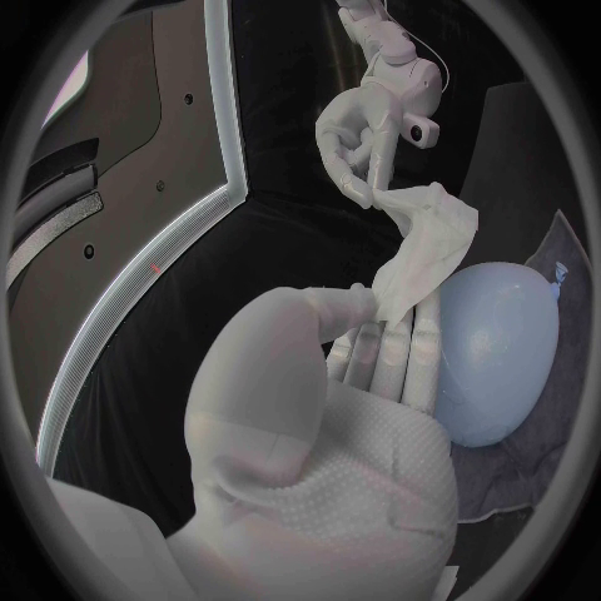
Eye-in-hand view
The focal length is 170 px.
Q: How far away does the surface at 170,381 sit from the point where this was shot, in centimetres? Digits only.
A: 70.1
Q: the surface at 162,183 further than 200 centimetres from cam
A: No.
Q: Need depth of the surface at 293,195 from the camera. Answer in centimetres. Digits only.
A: 132.4
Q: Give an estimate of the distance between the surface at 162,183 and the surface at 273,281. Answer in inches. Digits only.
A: 38.9
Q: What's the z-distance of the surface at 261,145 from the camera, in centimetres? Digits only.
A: 114.3
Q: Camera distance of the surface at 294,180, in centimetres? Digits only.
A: 122.8
